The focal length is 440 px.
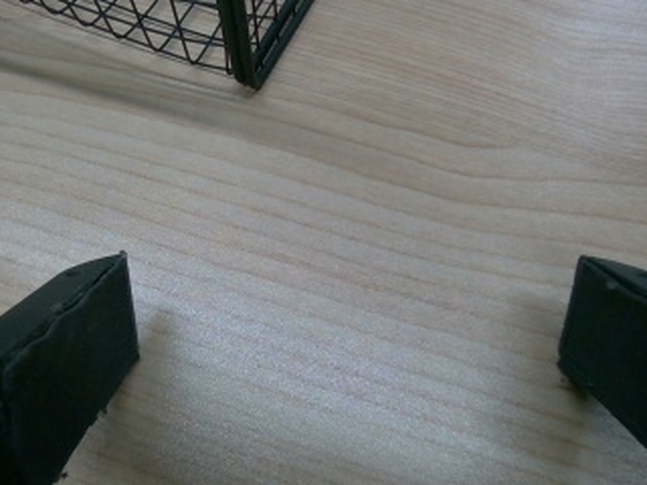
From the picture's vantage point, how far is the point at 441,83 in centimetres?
13.3

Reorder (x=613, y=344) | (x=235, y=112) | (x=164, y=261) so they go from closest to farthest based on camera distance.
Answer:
(x=613, y=344) < (x=164, y=261) < (x=235, y=112)

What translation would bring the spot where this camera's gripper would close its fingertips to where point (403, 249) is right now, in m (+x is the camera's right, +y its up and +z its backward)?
(0.014, 0.005, 0.005)

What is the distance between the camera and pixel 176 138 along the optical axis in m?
0.12

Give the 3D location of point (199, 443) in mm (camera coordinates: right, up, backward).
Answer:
(-25, -40, -86)

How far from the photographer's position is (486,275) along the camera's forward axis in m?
0.10

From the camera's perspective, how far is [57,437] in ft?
0.20

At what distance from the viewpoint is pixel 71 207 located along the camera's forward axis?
0.362 feet

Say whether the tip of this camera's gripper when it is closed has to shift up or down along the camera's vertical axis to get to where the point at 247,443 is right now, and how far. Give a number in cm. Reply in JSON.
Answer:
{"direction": "down", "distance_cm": 3.4}

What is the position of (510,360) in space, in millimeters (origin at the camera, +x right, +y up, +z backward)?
(40, -25, -96)

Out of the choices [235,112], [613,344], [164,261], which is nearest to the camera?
[613,344]

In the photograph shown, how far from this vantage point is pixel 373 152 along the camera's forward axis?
0.12 m

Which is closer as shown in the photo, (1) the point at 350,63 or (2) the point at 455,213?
(2) the point at 455,213

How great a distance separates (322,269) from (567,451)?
0.06 metres

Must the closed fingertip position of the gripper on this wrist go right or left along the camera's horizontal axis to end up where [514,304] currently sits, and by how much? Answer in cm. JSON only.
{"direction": "right", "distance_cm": 3.9}

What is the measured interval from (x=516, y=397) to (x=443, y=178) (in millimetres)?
56

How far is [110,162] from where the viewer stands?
117 mm

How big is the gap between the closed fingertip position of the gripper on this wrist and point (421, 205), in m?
0.03

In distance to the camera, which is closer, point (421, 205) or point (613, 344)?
point (613, 344)

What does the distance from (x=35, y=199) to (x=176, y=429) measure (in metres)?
0.07

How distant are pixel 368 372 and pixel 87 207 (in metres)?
0.08

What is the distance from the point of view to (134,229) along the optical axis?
10.8 cm

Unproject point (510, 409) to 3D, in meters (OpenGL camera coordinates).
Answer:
(0.038, -0.034, -0.091)

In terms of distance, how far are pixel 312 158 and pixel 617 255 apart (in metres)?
0.08

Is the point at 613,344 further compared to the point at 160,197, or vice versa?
the point at 160,197

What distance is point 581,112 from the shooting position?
0.13 m

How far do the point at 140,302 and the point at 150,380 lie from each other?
0.02 meters
